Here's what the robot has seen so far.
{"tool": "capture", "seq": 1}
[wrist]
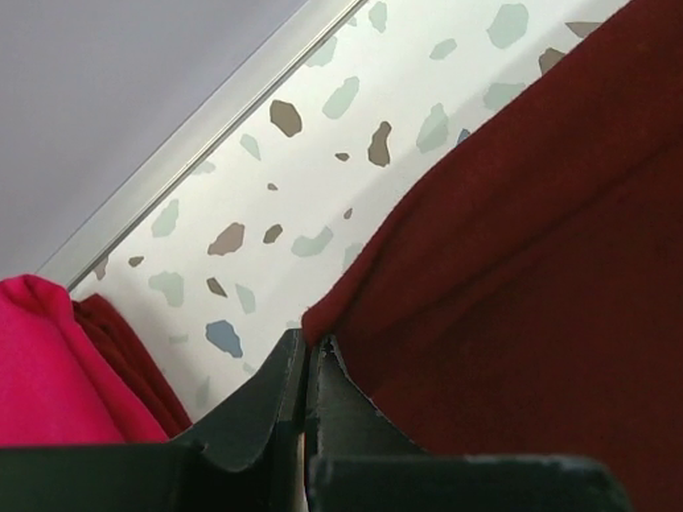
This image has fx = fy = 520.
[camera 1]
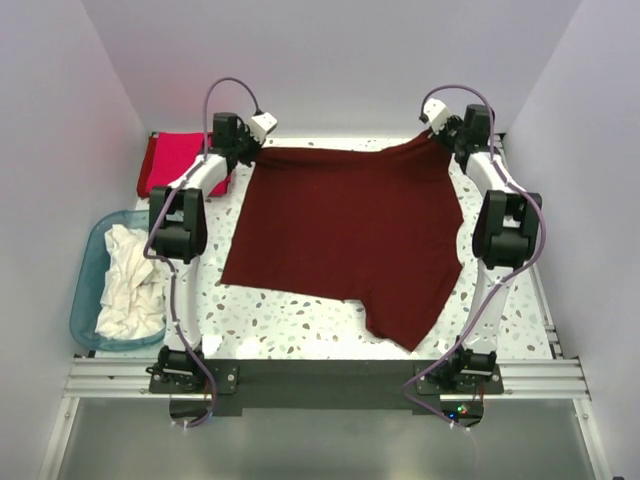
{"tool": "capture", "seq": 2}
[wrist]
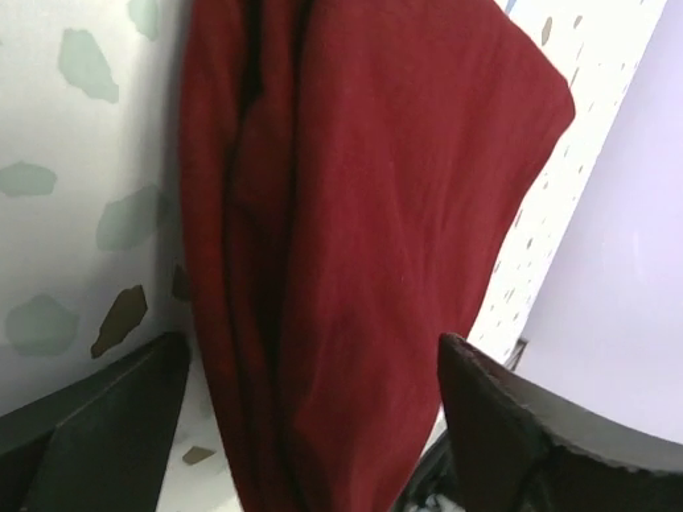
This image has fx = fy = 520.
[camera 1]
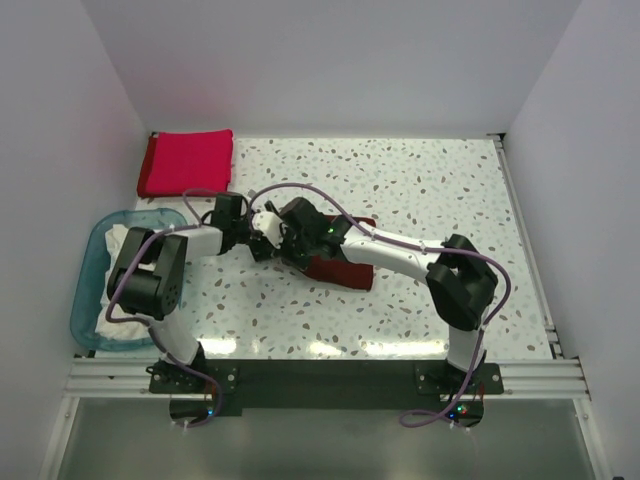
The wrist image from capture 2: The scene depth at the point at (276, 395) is 14cm.
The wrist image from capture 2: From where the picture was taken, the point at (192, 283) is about 13cm away.
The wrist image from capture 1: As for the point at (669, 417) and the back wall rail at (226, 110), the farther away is the back wall rail at (226, 110).
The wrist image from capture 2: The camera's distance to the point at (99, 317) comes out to 12cm.
